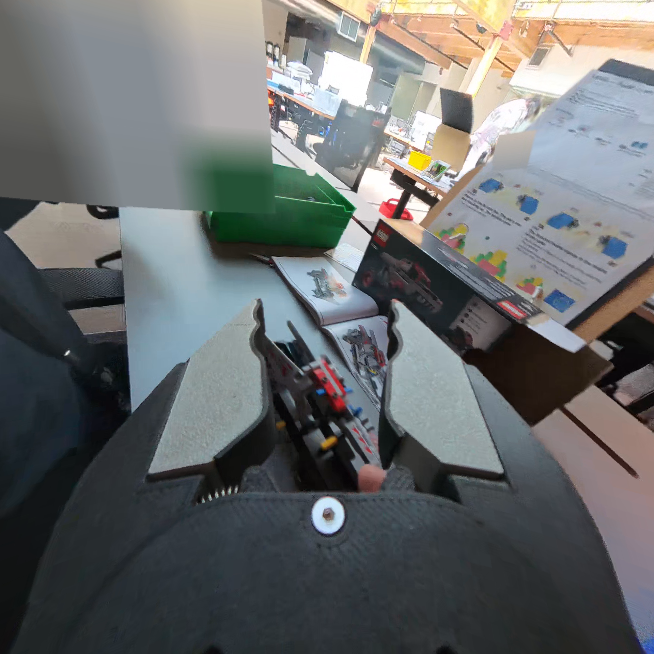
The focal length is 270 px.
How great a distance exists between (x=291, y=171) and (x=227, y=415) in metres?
0.726

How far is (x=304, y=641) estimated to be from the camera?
0.121ft

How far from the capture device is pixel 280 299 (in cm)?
44.9

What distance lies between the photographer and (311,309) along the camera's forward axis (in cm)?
43.5

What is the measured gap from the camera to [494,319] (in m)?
0.337

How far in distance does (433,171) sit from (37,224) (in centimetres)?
263.9

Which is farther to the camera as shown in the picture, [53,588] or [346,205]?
[346,205]

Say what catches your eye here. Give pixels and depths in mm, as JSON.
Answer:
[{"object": "partly built lego model", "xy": [318, 400], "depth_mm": 235}, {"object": "booklet", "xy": [329, 290], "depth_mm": 491}, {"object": "picture board", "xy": [566, 198], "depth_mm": 431}]

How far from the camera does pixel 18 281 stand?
0.258 m

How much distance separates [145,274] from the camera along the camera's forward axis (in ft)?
1.298

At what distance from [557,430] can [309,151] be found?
4.300m

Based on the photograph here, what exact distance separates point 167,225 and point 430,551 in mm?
601

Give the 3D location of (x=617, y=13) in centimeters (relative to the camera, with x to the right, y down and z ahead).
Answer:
(437.0, -471.8, 412.4)

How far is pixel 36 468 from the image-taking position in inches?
8.87

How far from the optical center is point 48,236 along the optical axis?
1.494m

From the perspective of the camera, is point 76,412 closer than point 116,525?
No

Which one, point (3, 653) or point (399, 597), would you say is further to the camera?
point (3, 653)

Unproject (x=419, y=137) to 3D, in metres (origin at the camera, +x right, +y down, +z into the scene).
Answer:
(1.606, -3.286, 4.765)
